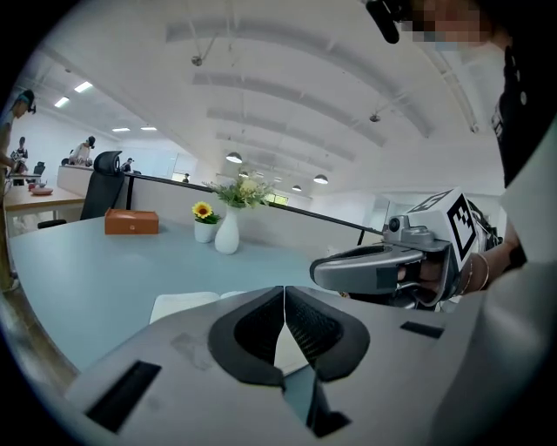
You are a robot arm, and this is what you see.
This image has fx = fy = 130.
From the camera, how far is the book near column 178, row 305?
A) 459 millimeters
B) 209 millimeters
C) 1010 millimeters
B
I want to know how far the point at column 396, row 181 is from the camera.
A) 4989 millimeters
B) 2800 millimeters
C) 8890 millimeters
B
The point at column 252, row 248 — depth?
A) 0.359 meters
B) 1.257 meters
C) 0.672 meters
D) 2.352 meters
C
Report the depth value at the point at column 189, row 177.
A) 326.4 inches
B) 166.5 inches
B
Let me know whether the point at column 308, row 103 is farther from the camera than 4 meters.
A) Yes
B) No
B
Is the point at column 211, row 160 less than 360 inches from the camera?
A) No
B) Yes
B
